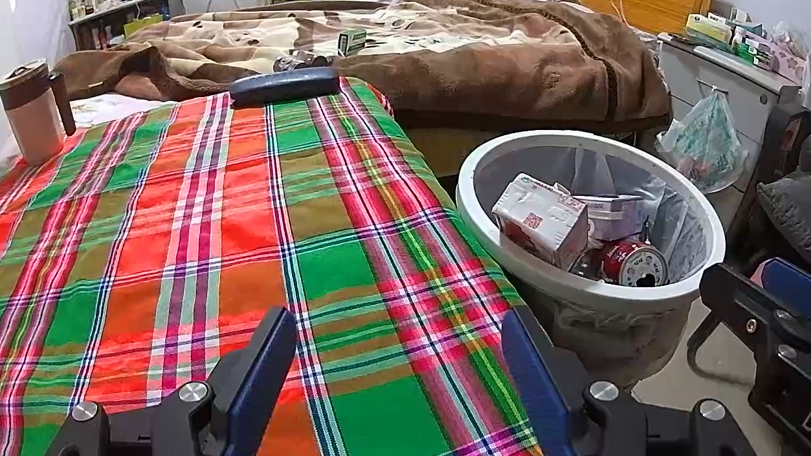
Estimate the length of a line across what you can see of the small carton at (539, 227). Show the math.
Real size ≈ 3.9 cm
Edge pixels: (527, 249), (560, 192)
Apparent size = √((560 - 527)² + (249 - 192)²) = 66 px
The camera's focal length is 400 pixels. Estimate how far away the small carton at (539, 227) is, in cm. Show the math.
Distance from the camera = focal length × real size / apparent size = 400 × 3.9 / 66 = 23.6 cm
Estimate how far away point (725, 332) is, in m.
0.710
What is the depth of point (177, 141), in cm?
38.8
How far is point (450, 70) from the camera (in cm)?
76.5
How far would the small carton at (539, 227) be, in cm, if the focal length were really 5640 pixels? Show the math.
Distance from the camera = focal length × real size / apparent size = 5640 × 3.9 / 66 = 333.3 cm
